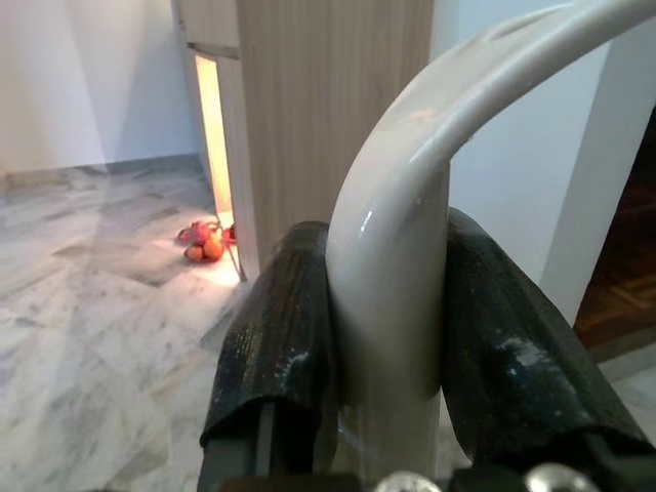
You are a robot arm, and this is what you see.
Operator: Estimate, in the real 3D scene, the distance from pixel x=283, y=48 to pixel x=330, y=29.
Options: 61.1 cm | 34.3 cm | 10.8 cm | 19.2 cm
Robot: 10.8 cm
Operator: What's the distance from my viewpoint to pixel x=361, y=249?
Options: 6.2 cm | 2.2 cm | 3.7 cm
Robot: 6.2 cm
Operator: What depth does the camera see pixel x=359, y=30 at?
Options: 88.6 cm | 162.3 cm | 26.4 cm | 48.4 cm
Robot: 88.6 cm
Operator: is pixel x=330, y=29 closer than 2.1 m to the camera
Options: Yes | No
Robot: Yes
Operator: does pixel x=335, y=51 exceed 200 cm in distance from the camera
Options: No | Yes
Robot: No
